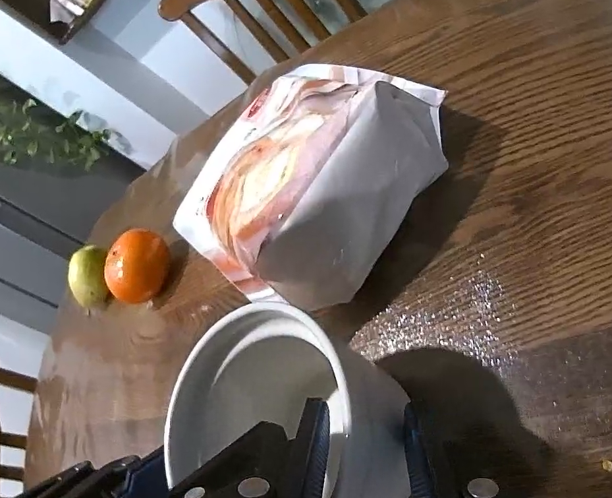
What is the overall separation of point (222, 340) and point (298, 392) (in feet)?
0.13

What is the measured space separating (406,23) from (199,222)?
0.23 m

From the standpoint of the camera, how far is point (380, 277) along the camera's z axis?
185 mm

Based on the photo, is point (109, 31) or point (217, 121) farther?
point (109, 31)

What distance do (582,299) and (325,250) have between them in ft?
0.33

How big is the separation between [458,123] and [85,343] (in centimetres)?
44.5

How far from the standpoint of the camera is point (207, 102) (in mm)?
1395

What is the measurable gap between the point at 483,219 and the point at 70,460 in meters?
0.45

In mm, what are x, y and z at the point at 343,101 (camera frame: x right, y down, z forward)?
(16, -70, 182)

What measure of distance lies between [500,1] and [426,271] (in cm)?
22.1

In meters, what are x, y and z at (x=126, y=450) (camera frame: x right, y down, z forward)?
(-0.148, 0.150, 0.270)

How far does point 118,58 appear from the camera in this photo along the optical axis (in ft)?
3.80

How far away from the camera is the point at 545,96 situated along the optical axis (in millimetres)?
171

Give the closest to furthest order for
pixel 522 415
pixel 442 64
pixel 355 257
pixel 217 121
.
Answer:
1. pixel 522 415
2. pixel 355 257
3. pixel 442 64
4. pixel 217 121

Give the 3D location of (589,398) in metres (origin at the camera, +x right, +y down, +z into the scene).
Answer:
(0.093, 0.047, 0.103)

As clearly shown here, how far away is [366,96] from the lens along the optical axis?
0.15 meters

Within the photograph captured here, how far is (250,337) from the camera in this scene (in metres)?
0.14

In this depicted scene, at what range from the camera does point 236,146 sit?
12.32 inches

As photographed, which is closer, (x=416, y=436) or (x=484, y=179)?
(x=416, y=436)

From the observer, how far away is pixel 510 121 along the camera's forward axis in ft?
0.59

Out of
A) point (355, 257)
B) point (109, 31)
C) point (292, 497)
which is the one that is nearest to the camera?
point (292, 497)

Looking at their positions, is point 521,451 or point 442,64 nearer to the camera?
point 521,451

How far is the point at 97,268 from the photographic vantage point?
39.0 cm
